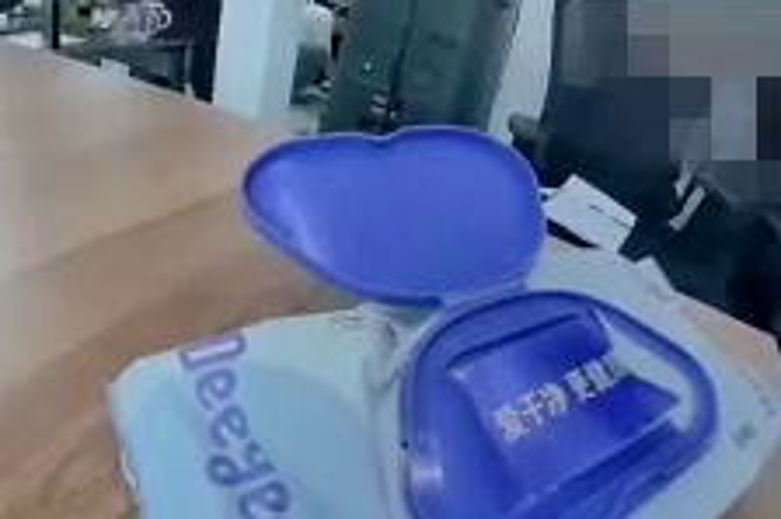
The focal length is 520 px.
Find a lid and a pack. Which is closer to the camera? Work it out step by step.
Lid: pixel (392, 203), depth ≈ 18.8 cm
Pack: pixel (245, 503), depth ≈ 10.9 cm
Compare the depths: 10.9 < 18.8
Closer to the camera: pack
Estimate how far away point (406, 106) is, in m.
1.909
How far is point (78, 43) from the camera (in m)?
1.247
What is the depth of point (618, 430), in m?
0.141
